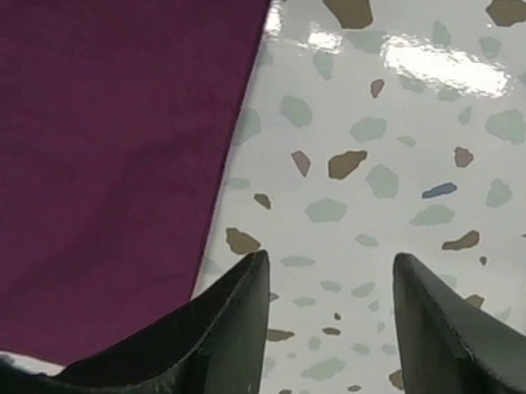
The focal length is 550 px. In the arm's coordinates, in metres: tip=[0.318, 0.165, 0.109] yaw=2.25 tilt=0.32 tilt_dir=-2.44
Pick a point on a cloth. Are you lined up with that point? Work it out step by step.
Cloth: at (71, 3)
Where the gripper would land: (334, 118)
Offset right in the image ~ -0.098 m
Offset up in the image ~ 0.050 m
Image right, in the arm's axes = (cos(yaw), sin(yaw)) = (cos(2.25), sin(2.25)) = (-0.628, 0.778)
Image up, in the arm's axes = (-sin(yaw), cos(yaw)) = (-0.778, -0.628)
Move = offset right * image right + offset up * image up = -0.098 * (-0.628, 0.778) + 0.050 * (-0.778, -0.628) = (0.023, -0.108) m
New position = tip + move = (0.318, 0.165) + (0.023, -0.108) = (0.341, 0.057) m
Length of the move = sqrt(0.023**2 + (-0.108)**2) = 0.110 m
Lined up (within 0.02 m)? 0.110 >= 0.02, so no
